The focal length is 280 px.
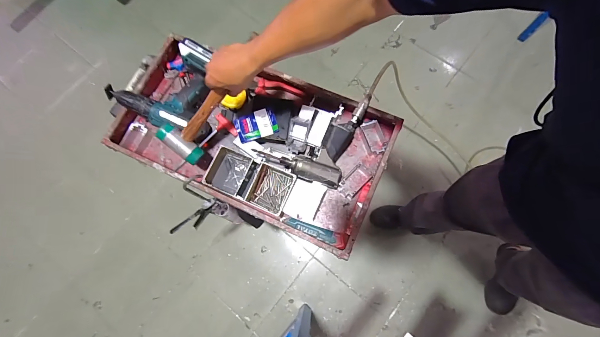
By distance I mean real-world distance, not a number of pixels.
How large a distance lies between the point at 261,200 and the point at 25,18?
78.30 inches

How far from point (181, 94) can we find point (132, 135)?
6.78 inches

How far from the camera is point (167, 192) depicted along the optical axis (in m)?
1.35

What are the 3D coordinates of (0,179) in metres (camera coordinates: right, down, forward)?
(-1.550, 0.059, 1.456)

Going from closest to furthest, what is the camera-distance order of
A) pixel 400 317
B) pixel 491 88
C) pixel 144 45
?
pixel 400 317 < pixel 491 88 < pixel 144 45

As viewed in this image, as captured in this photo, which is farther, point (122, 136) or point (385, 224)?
point (385, 224)

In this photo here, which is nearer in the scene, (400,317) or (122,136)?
(122,136)

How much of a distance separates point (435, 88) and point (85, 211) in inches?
71.98

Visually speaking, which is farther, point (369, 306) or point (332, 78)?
point (332, 78)

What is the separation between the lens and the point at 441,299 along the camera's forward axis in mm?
1187

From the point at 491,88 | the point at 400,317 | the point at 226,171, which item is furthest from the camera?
the point at 491,88

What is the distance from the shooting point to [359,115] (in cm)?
65.3

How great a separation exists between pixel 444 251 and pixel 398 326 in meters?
0.38

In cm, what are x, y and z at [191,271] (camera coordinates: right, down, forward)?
(-48.9, 46.2, 126.1)

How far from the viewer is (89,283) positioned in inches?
48.92

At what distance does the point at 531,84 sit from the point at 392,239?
976 mm

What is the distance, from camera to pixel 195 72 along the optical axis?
71.9 centimetres

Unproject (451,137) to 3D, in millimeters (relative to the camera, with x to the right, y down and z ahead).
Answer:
(740, -150, 1372)

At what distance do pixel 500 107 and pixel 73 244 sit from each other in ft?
6.86

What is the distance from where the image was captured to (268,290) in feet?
4.06

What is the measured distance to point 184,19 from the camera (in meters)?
1.63

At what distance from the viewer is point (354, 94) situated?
1.44 meters

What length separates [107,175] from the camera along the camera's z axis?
1.39m
